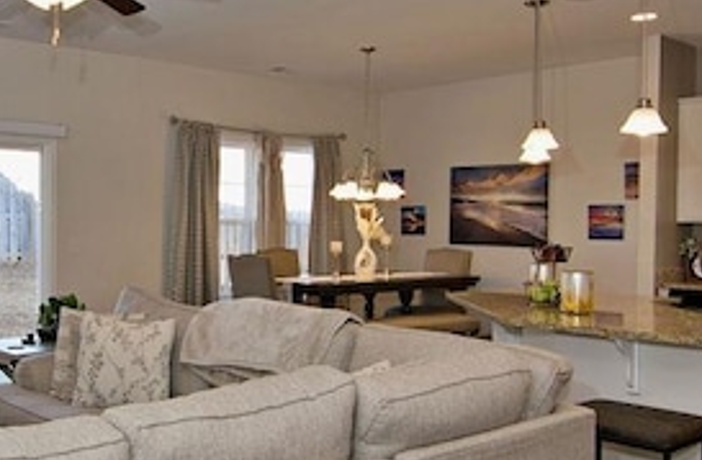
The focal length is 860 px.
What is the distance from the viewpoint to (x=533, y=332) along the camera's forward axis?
4301 mm

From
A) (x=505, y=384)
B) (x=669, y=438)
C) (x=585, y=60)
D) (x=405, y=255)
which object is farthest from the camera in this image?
(x=405, y=255)

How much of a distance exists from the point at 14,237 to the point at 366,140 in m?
4.14

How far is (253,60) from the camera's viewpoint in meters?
7.36

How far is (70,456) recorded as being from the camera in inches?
66.6

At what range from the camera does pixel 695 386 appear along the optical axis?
3.87m

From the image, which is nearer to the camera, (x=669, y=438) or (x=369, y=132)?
(x=669, y=438)

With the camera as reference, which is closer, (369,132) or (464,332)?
(464,332)

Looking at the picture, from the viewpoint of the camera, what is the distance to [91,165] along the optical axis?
680 cm

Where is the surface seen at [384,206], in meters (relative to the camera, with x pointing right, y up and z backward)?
(0.32, 0.24, -9.38)

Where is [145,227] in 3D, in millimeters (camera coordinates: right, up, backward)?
(-1774, 22, -7194)

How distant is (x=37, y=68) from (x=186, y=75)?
146 centimetres

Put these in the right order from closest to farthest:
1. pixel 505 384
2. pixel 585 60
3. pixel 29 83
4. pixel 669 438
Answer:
1. pixel 505 384
2. pixel 669 438
3. pixel 29 83
4. pixel 585 60

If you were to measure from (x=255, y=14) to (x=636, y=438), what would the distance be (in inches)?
142

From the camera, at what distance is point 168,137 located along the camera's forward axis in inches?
290

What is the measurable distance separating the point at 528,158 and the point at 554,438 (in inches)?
95.9

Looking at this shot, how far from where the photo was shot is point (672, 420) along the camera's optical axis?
367cm

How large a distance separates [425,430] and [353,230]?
21.7 feet

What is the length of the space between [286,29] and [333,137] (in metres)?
2.68

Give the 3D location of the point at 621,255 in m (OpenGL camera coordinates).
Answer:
(2.25, -0.23, -7.75)

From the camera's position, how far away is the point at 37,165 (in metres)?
6.49

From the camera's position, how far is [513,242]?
27.5 ft

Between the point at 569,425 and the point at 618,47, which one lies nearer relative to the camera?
the point at 569,425
